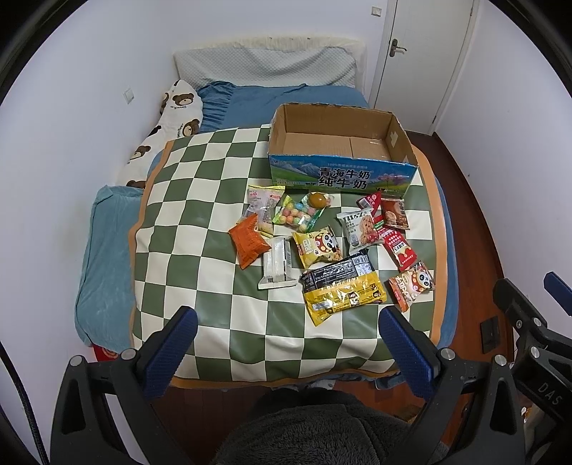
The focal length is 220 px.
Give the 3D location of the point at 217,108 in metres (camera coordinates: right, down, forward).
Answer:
(-0.504, -0.922, 1.275)

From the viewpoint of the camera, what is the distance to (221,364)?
335 mm

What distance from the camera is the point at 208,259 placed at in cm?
38.7

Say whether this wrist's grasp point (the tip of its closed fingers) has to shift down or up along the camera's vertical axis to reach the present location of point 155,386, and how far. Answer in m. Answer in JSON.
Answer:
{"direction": "down", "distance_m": 0.029}

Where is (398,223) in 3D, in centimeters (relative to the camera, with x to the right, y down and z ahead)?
(20.5, -3.1, 37.8)

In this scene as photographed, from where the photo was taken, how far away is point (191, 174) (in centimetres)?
48.3

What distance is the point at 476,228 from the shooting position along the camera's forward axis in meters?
1.35

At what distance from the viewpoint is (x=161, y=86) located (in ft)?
3.56

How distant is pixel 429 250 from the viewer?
37.5 cm

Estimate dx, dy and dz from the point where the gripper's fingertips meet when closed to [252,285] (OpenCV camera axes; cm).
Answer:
(-6.6, 4.3, 24.4)

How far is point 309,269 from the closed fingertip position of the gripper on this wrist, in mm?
247

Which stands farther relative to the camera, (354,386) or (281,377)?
(354,386)

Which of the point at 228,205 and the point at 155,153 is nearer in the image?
the point at 228,205

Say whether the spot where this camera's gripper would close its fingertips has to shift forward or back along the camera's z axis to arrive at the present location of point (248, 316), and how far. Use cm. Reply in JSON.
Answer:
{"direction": "forward", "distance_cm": 21.9}

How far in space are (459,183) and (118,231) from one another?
2.52 m

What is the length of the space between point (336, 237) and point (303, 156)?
15.8 cm

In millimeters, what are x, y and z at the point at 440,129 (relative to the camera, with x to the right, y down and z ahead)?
(1606, -1185, 1713)

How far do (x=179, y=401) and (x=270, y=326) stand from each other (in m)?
0.99

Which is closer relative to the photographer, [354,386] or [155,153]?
[354,386]

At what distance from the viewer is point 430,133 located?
72.95 inches

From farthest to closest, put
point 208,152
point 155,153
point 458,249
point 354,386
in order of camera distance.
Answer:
point 458,249
point 155,153
point 354,386
point 208,152

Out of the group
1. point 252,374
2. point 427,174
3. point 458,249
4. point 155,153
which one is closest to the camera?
point 252,374

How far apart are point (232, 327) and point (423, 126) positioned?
2.50 meters

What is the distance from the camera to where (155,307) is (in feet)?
1.17

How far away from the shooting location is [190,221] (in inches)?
16.56

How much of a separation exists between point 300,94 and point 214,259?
1475 mm

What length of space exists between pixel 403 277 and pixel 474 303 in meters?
1.35
